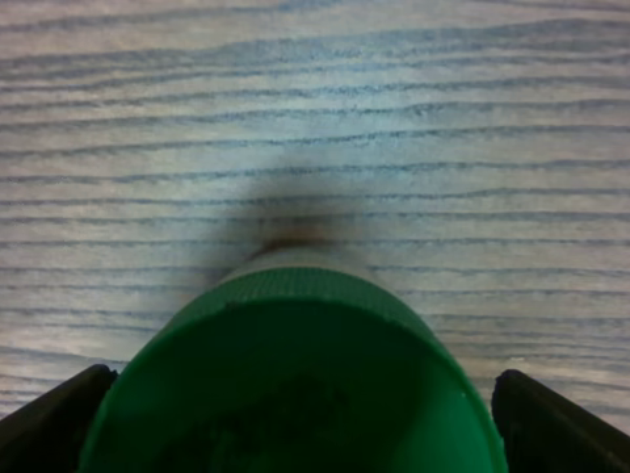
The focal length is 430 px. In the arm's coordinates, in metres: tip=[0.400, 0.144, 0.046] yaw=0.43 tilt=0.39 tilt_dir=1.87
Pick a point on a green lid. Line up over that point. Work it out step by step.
Green lid: at (295, 379)
Going straight down, the gripper lands at: (315, 390)
Error right in the image ≈ -0.004 m
Error up in the image ≈ 0.016 m
Image right, in the arm's axes = (cos(yaw), sin(yaw)) = (cos(0.43), sin(0.43)) = (0.909, 0.417)
Image up, in the arm's axes = (-sin(yaw), cos(yaw)) = (-0.417, 0.909)
Move = error right · image right + error up · image up = -0.004 · (0.909, 0.417) + 0.016 · (-0.417, 0.909) = (-0.010, 0.013) m
Goal = tip + move = (0.400, 0.144) + (-0.010, 0.013) = (0.390, 0.157) m
Length of the move = √((-0.010)² + 0.013²) = 0.016 m
Lined up already (within 0.02 m)? 0.016 < 0.02, so yes
